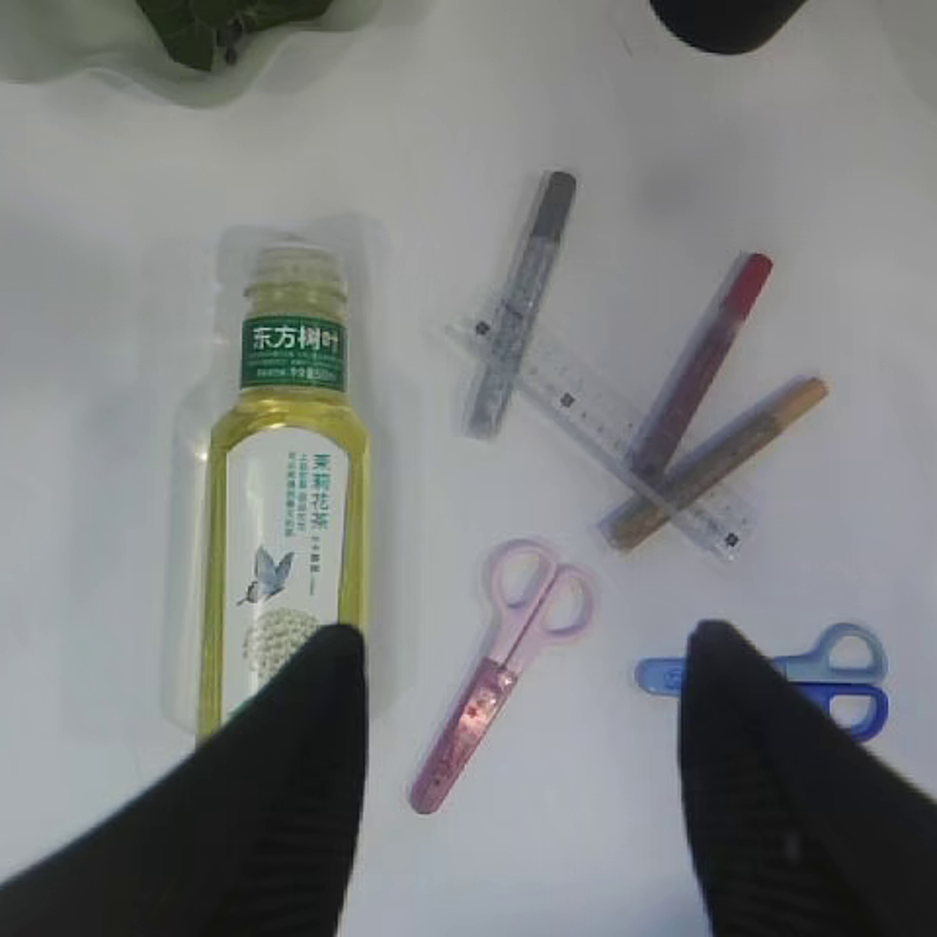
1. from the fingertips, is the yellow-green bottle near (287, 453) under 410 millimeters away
Yes.
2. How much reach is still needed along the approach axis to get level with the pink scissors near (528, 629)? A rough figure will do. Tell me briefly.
268 millimeters from the fingertips.
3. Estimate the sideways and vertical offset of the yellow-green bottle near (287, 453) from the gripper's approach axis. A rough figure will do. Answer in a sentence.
The gripper should go 85 millimeters to the left and 57 millimeters down.
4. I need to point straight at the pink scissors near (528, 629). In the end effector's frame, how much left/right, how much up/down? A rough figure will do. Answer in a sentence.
The alignment correction needed for the pink scissors near (528, 629) in the gripper's own frame is 4 millimeters to the right and 157 millimeters down.
